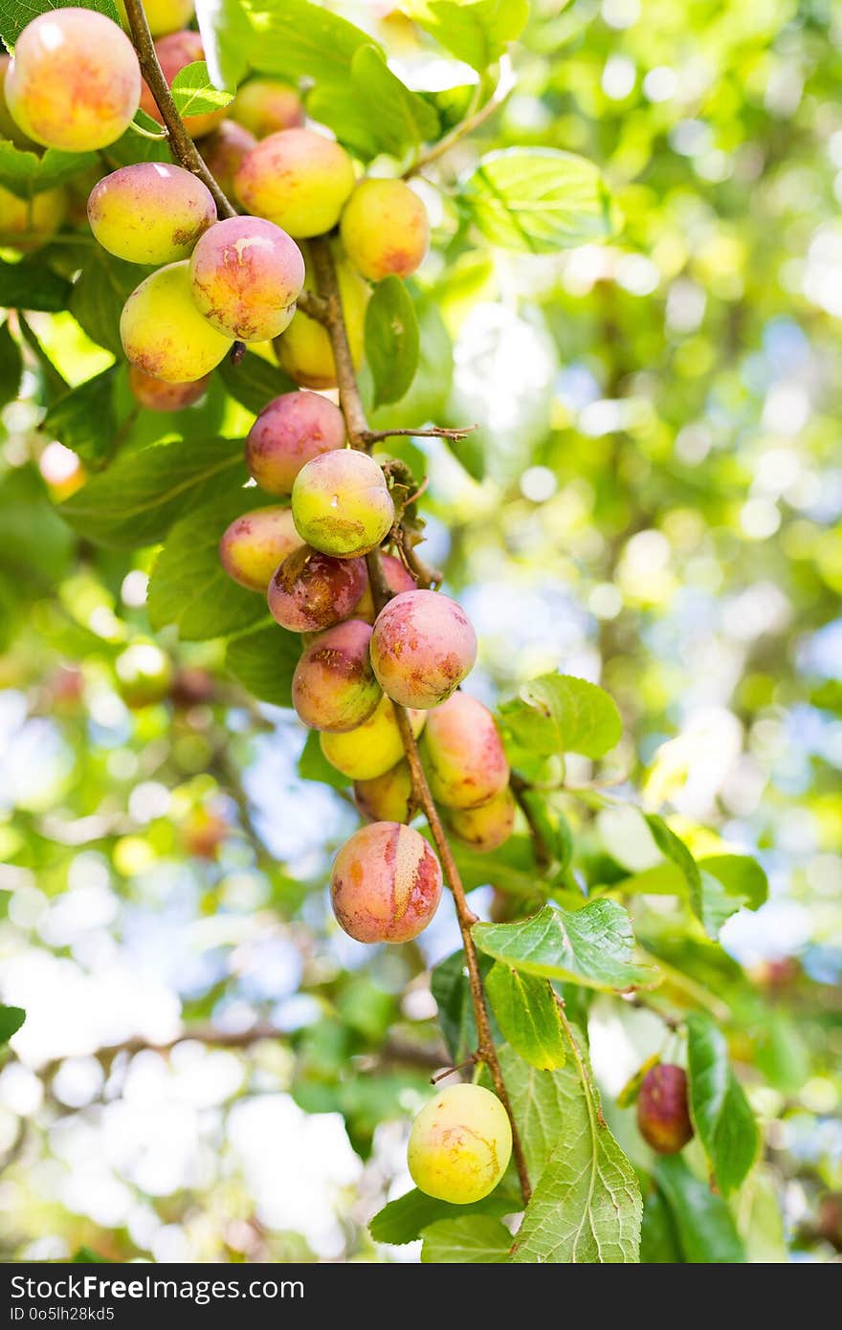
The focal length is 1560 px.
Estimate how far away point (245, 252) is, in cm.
40.1
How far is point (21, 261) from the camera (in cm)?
54.5
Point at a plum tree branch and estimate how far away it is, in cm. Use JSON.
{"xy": [405, 729], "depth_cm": 45.3}
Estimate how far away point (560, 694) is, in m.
0.512
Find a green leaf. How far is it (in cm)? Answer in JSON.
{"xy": [582, 1183], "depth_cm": 43.1}
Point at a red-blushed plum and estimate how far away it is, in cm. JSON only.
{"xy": [150, 213], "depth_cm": 40.6}
